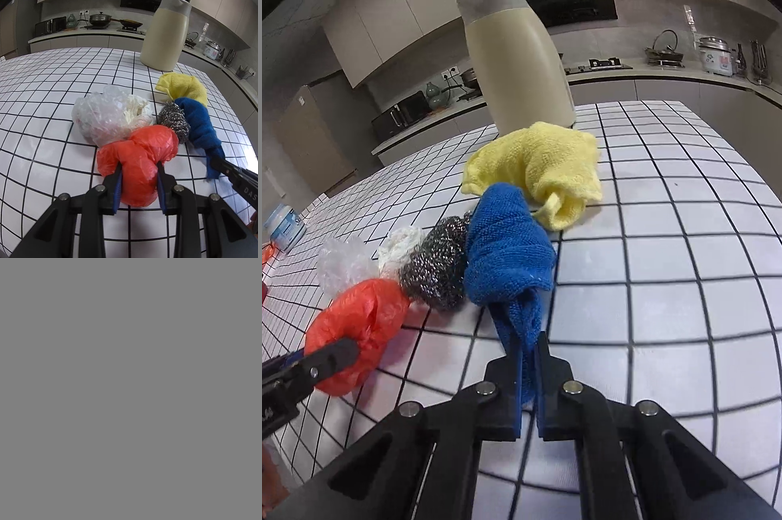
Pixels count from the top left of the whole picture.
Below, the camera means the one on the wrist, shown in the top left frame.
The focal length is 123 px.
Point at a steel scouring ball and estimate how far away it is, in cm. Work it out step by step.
Position in the image: (174, 119)
Edges: (161, 109), (188, 132)
Span in the image = √((188 - 161)² + (132 - 109)²) = 35 px
True span ≈ 5.3 cm
Depth = focal length · true span / span in the image = 123 · 5.3 / 35 = 18.6 cm
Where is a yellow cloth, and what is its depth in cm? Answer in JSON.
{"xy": [183, 88], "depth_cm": 23.1}
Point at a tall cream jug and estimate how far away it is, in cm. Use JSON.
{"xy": [167, 34], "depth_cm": 25.8}
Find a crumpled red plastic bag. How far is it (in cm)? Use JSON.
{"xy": [140, 157], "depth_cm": 10.3}
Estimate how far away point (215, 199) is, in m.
0.061
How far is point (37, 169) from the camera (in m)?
0.116
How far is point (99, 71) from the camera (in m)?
0.279
